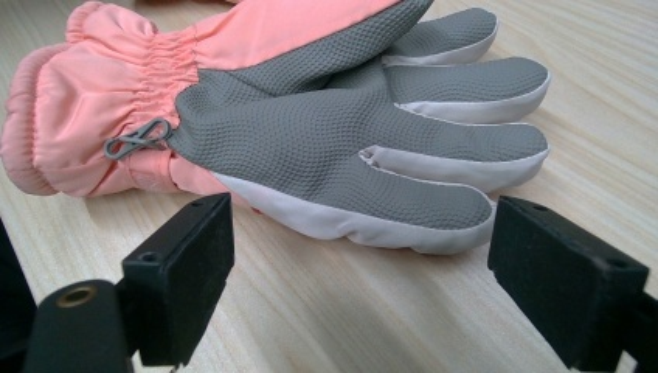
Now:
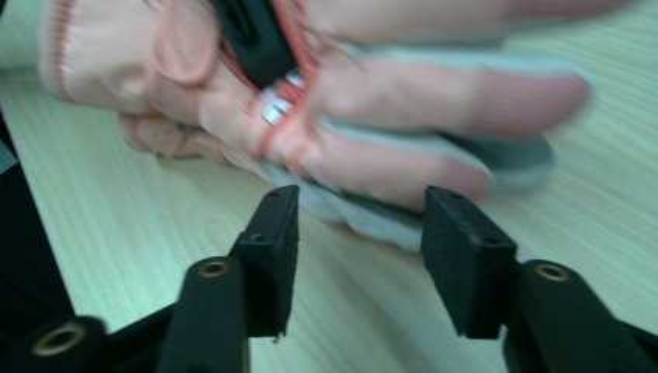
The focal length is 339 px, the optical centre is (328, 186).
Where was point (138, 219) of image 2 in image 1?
hidden
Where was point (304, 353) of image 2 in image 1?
[264, 304]
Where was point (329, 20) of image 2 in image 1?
moved
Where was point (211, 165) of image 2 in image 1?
hidden
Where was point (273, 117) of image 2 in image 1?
moved
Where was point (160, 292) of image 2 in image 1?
[114, 248]
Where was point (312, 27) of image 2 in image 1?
moved
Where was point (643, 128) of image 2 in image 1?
[621, 73]
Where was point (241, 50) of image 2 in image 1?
moved
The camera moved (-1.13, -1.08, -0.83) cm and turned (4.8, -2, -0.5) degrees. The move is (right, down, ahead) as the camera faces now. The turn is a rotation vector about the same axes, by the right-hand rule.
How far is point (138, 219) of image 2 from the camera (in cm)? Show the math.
In image 1: hidden, so can't triangulate
Depth by eye ≈ 17.8 cm
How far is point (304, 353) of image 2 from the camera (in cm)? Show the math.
In image 1: (264, 304)
Lens distortion: small
Without the rotation = (264, 304) rotated by (-4.8, 2, 0.5) degrees = (273, 335)
Shift in x = 273 - 304 = -31 px
Pixels from centre = 273 - 328 = -55 px
Depth = (focal length · move right - pixels from centre · move ahead) / shift = (339 · (-1.13) - (-55) · (-0.83)) / (-31) = (-383.07 - 45.65) / (-31) = -428.72 / (-31) = 13.8 cm
